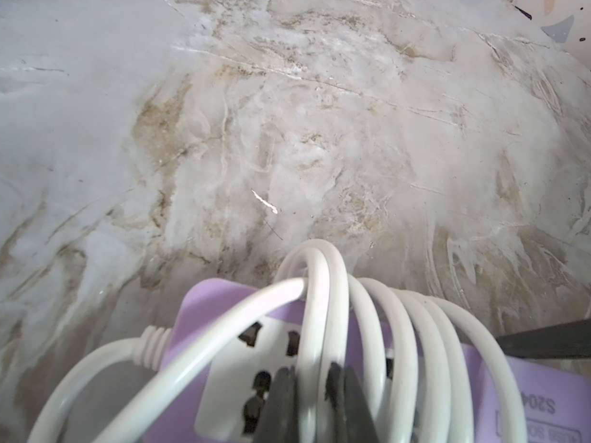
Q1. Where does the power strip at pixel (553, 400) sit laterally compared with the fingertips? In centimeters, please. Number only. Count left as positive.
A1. -8

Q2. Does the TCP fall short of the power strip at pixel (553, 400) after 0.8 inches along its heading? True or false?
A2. False.

